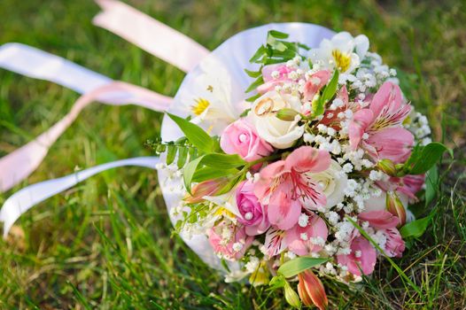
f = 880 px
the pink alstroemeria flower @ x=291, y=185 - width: 59 millimetres
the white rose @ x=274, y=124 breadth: 50 millimetres
